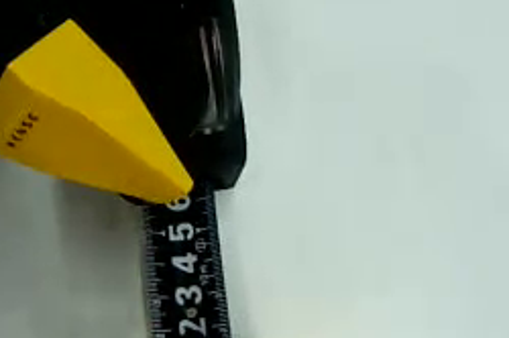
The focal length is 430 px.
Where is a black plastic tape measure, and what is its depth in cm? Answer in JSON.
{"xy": [184, 257], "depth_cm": 11.7}
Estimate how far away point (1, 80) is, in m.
0.07
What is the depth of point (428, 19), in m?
0.17
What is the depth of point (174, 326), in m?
0.11
